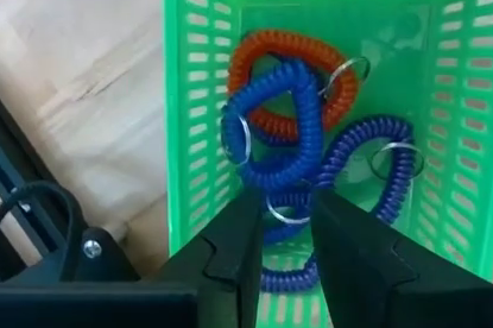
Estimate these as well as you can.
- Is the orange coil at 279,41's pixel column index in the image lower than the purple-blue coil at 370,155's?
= yes
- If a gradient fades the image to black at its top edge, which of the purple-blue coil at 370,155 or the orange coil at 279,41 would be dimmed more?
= the orange coil
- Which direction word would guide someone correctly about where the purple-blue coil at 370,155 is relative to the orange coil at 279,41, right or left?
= right
